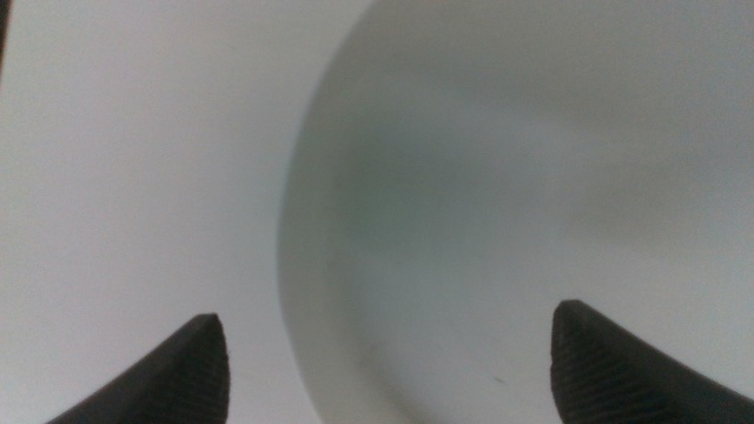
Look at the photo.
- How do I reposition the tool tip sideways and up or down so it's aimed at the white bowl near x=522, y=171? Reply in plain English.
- Move 1.4 inches to the right and 1.0 inches up.
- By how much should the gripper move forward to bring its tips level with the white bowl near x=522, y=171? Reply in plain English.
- Estimated 1.7 inches.
